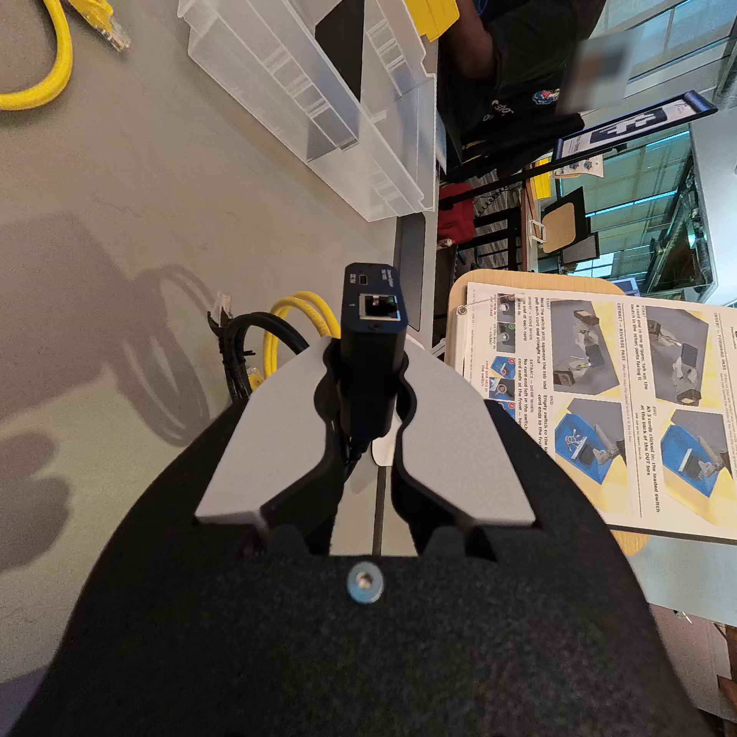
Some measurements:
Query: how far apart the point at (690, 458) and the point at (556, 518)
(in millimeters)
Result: 453 mm
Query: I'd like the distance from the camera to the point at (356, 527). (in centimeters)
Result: 40.9 cm
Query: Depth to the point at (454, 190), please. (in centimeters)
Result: 226.0 cm
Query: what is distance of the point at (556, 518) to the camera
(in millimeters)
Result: 62 mm
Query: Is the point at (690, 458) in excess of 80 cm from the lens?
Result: no
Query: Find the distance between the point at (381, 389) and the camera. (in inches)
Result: 4.2 in
